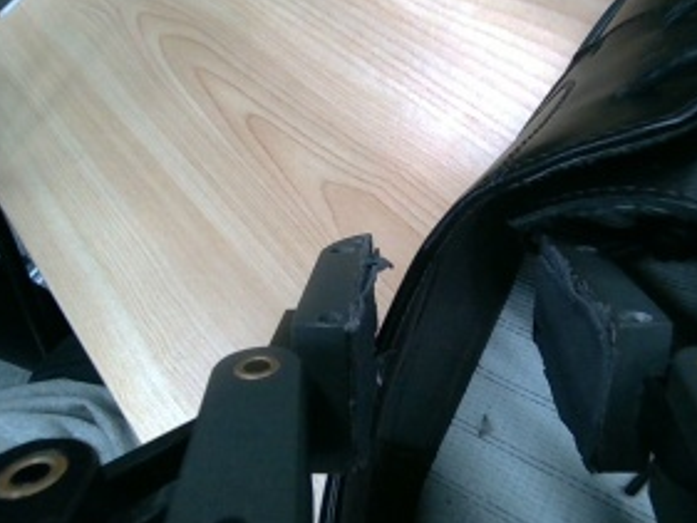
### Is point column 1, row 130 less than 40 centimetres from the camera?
yes

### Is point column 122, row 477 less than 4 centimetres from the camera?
no

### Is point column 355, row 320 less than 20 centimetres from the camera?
yes

